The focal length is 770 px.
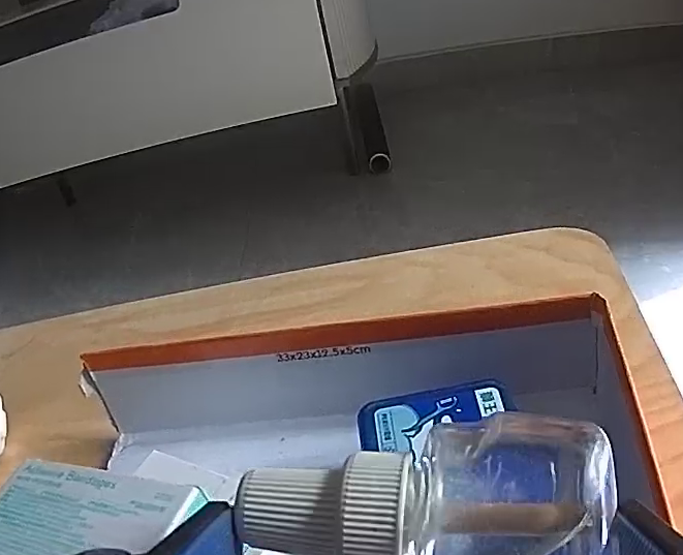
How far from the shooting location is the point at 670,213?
3.467ft

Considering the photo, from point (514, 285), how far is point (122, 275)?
962 millimetres

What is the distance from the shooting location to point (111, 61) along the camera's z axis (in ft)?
3.576

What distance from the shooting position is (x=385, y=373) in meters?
0.308

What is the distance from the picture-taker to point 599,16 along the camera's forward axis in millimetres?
1471

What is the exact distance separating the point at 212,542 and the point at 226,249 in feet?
3.692

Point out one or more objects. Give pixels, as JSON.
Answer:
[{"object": "clear glass bottle", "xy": [517, 526]}]

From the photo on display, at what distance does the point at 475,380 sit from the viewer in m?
0.303

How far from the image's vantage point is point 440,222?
1156mm

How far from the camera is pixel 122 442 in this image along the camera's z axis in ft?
1.116

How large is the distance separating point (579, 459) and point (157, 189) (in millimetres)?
1406

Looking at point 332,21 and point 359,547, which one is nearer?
point 359,547

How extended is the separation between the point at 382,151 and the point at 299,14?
0.340 meters

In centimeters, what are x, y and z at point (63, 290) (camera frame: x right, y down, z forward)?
(-46.5, 1.7, 123.5)

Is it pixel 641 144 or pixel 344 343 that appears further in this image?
pixel 641 144

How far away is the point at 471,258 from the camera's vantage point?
0.407 m

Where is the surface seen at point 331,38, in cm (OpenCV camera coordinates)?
(-2.0, -35.7, 112.2)

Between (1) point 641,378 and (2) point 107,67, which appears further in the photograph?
(2) point 107,67
